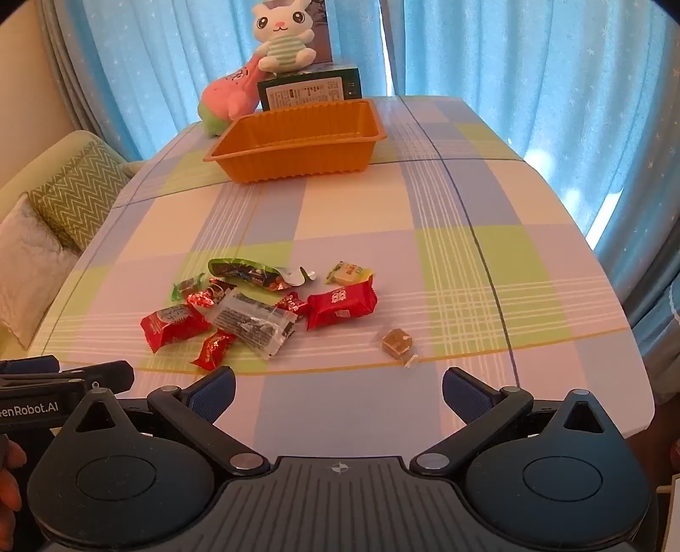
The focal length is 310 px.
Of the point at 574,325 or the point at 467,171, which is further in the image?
the point at 467,171

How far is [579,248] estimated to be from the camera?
320 millimetres

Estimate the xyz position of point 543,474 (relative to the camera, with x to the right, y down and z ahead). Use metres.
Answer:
(0.040, 0.035, 0.045)

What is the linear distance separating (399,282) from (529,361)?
0.152 m

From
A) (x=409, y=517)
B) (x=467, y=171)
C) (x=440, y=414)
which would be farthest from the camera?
(x=467, y=171)

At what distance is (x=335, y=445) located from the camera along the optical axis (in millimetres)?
226

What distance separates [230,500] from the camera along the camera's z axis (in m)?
0.044

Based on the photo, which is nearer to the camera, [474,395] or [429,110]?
[474,395]

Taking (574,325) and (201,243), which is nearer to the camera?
(574,325)

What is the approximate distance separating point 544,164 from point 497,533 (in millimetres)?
1085

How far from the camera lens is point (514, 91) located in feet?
2.143

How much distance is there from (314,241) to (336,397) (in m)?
0.194

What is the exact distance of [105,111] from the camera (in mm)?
1011

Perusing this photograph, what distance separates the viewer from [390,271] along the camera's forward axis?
332 mm

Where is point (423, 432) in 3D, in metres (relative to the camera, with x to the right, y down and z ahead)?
(0.066, 0.108, 0.224)

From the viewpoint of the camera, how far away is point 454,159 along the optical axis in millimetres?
471

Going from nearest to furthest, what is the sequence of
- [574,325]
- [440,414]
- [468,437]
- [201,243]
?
[468,437]
[440,414]
[574,325]
[201,243]

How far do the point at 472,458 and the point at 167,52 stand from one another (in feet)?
4.379

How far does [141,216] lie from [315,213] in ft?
1.082

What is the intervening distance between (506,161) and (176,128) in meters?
1.260

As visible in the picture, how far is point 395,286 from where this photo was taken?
319 millimetres

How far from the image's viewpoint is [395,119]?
60.0 centimetres

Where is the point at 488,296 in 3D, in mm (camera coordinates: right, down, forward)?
(151, 3, 296)
